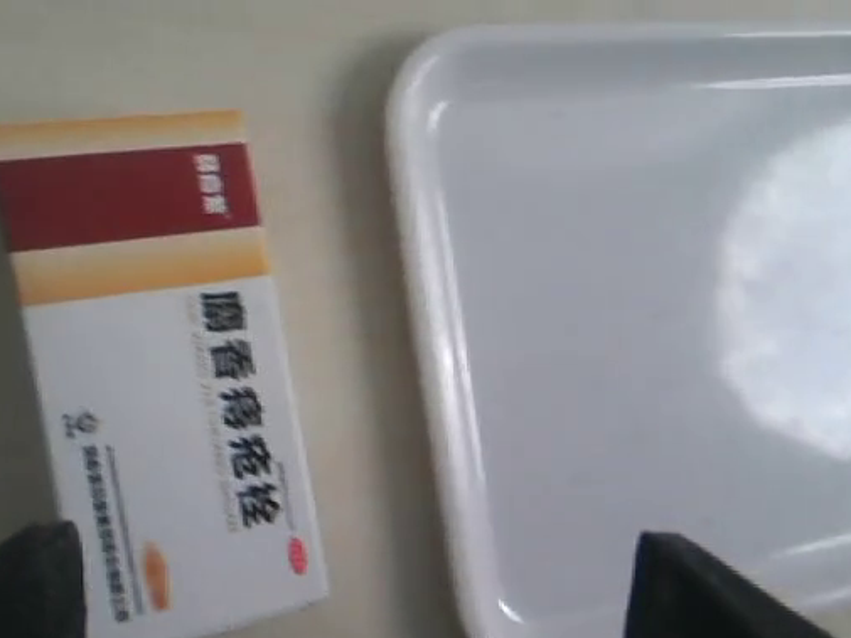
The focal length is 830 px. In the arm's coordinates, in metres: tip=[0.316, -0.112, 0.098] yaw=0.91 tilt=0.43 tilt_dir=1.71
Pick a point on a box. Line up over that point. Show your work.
Box: pixel (135, 236)
Where the gripper would land: (257, 476)
Error right in the picture ≈ -0.027 m
Error up in the picture ≈ 0.058 m
Picture right, in the arm's axes = (cos(yaw), sin(yaw)) = (cos(0.91), sin(0.91)) = (0.614, 0.790)
Picture up, in the arm's axes = (-sin(yaw), cos(yaw)) = (-0.790, 0.614)
Move = error right * picture right + error up * picture up = -0.027 * (0.614, 0.790) + 0.058 * (-0.790, 0.614) = (-0.062, 0.014) m
Target = tip + move = (0.316, -0.112) + (-0.062, 0.014) = (0.254, -0.098) m
Distance to move = sqrt((-0.062)^2 + 0.014^2) = 0.064 m
Lined up before moving (within 0.02 m)? 0.064 >= 0.02, so no
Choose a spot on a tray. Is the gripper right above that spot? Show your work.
Tray: pixel (652, 214)
Where the gripper would land: (257, 476)
Error right in the picture ≈ 0.137 m
Error up in the picture ≈ 0.073 m
Picture right, in the arm's axes = (cos(yaw), sin(yaw)) = (cos(0.91), sin(0.91)) = (0.614, 0.790)
Picture up, in the arm's axes = (-sin(yaw), cos(yaw)) = (-0.790, 0.614)
Move = error right * picture right + error up * picture up = 0.137 * (0.614, 0.790) + 0.073 * (-0.790, 0.614) = (0.026, 0.153) m
Target = tip + move = (0.316, -0.112) + (0.026, 0.153) = (0.342, 0.041) m
Distance to move = sqrt(0.026^2 + 0.153^2) = 0.155 m
Lined up (within 0.02 m)? 0.155 >= 0.02, so no
